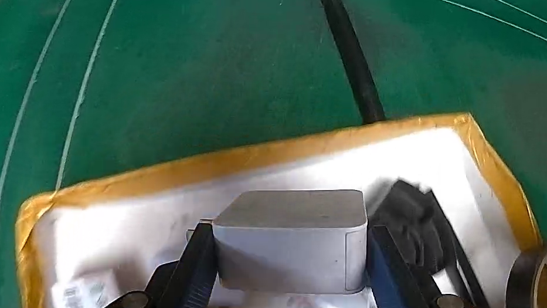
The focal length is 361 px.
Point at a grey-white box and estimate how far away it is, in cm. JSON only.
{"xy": [293, 250], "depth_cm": 10.7}
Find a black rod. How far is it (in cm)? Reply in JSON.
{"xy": [352, 54], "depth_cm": 27.4}
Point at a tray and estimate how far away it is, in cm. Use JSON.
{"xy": [237, 158], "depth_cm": 18.2}
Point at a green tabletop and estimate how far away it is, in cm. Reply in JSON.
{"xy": [190, 39], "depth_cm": 25.9}
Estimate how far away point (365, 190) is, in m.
0.220
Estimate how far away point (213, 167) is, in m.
0.181
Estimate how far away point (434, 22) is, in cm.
34.1
